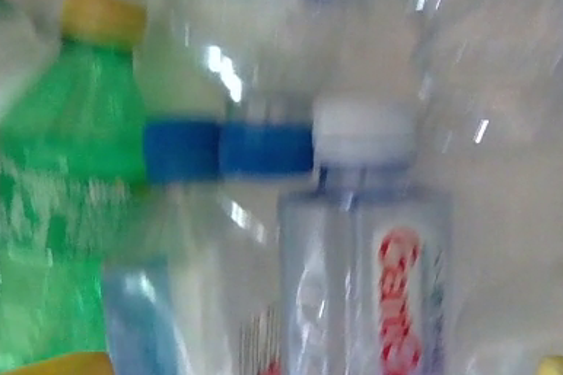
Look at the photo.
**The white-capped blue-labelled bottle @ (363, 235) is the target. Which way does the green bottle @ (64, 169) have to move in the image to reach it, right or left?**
right

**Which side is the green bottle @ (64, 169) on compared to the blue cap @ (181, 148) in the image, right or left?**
left

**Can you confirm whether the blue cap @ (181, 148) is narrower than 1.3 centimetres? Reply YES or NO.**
NO

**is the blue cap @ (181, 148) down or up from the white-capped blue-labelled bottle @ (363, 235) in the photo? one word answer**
up

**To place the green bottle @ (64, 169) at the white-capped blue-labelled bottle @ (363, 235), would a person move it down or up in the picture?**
down

